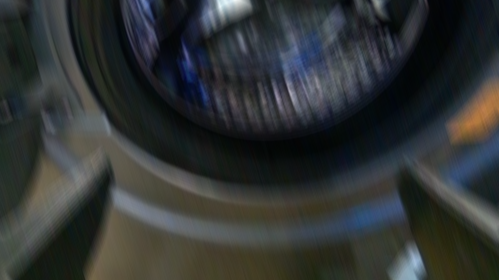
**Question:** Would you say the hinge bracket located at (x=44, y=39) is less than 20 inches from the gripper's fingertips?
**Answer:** Yes

